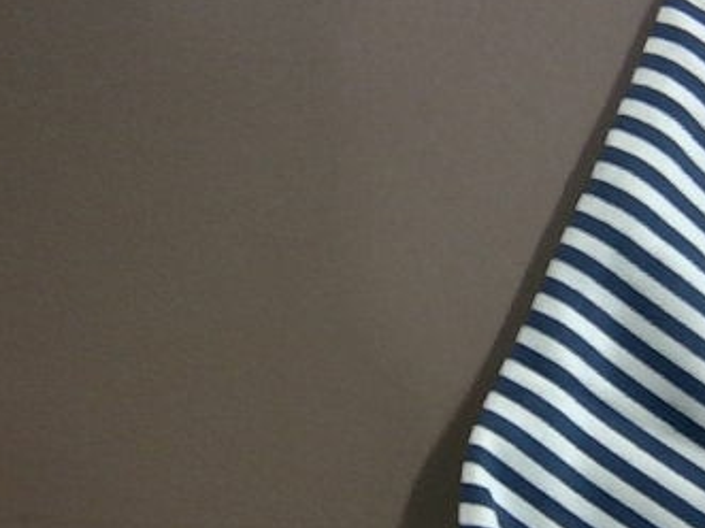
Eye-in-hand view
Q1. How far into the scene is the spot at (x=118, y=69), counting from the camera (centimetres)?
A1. About 19 cm from the camera.

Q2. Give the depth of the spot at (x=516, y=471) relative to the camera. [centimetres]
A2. The camera is 17 cm from the spot at (x=516, y=471).

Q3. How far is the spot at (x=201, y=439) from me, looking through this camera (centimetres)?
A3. The spot at (x=201, y=439) sits about 17 cm away.

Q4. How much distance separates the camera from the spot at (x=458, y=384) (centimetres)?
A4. I'd estimate 17 cm.

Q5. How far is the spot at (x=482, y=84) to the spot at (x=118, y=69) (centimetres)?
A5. They're about 7 cm apart.

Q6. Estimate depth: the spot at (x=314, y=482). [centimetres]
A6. 17 cm or so.

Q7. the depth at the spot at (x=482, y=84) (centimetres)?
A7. It's roughly 18 cm from the lens.

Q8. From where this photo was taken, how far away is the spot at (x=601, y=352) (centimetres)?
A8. Close to 17 cm.

